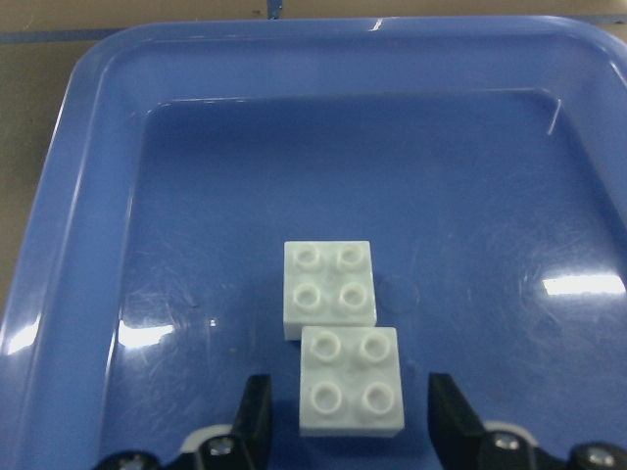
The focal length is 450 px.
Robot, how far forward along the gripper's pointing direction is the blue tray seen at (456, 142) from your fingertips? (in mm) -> 73 millimetres
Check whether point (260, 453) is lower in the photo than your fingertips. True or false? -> true
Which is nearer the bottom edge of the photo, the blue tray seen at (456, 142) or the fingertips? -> the fingertips
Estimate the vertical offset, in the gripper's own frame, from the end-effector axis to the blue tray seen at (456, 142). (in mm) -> up 98 millimetres
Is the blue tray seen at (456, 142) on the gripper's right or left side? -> right
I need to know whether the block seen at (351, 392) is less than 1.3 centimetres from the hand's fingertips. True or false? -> false
